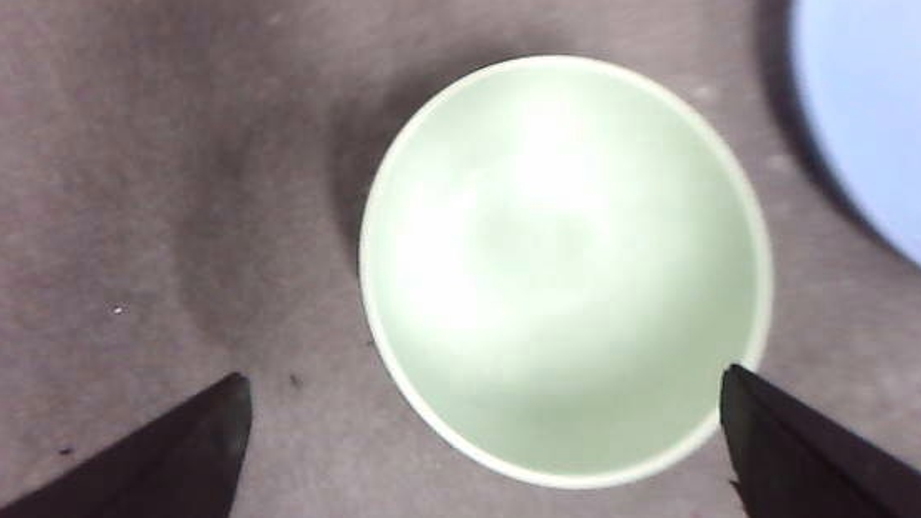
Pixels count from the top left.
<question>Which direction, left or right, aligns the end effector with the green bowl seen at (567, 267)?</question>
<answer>Right.</answer>
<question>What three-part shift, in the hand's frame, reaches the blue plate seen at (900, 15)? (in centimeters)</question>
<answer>Right by 19.2 centimetres, up by 3.1 centimetres, forward by 26.1 centimetres.</answer>
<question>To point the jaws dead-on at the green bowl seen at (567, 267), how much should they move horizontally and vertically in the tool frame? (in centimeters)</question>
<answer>Right by 3.0 centimetres, down by 5.4 centimetres.</answer>
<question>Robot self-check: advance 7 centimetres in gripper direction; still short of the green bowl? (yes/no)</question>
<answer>Yes.</answer>
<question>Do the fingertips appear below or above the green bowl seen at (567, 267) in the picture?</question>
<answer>Below.</answer>
